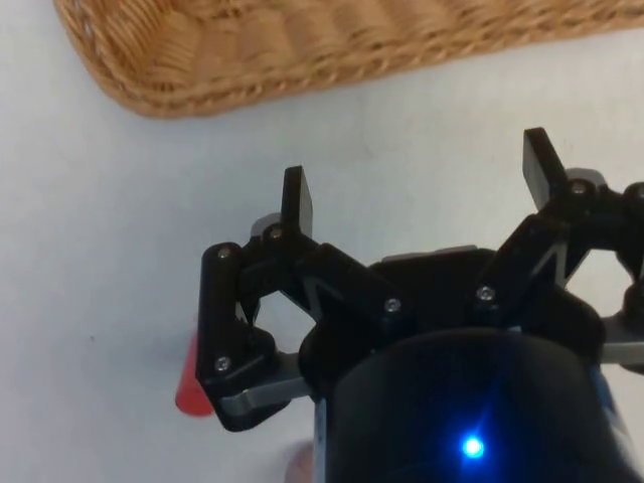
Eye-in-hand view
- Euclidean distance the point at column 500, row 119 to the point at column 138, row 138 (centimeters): 20.8
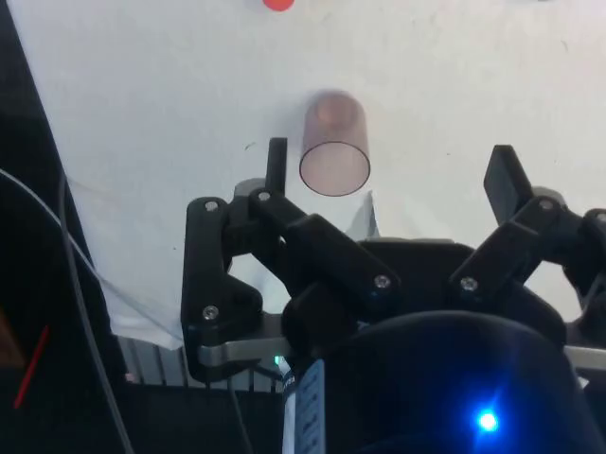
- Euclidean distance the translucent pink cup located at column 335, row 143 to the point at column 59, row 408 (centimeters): 82.5
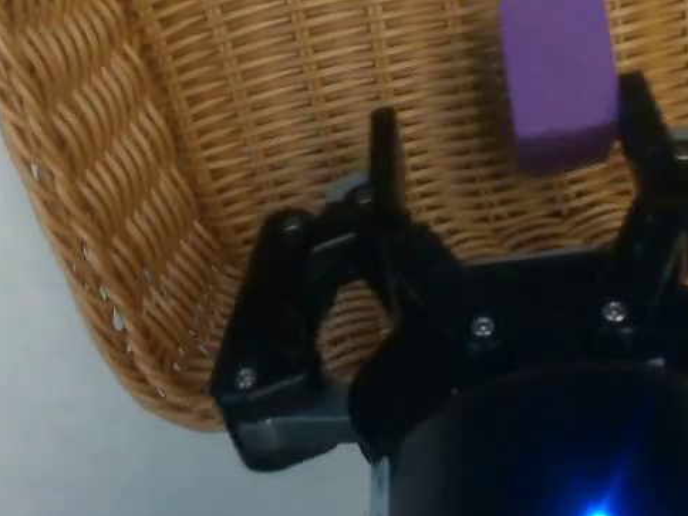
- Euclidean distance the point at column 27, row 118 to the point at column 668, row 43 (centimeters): 19.8
